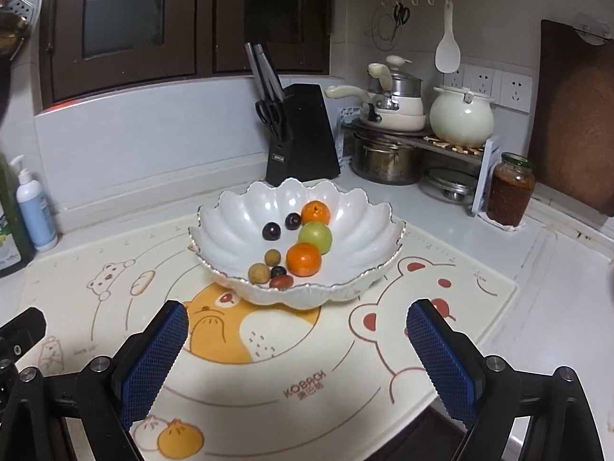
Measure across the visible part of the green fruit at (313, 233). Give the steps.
Physical span ~ 4.8 cm
Opposite edges: (302, 227), (331, 244)
Apparent span = sqrt((331 - 302)**2 + (244 - 227)**2) = 34 px
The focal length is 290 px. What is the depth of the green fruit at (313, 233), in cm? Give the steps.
Distance from the camera = focal length * physical span / apparent span = 290 * 4.8 / 34 = 40.9 cm
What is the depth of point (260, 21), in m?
0.623
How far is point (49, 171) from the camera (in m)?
0.419
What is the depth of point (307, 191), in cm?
50.9
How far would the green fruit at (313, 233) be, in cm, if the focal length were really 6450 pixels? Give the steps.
Distance from the camera = focal length * physical span / apparent span = 6450 * 4.8 / 34 = 910.6 cm
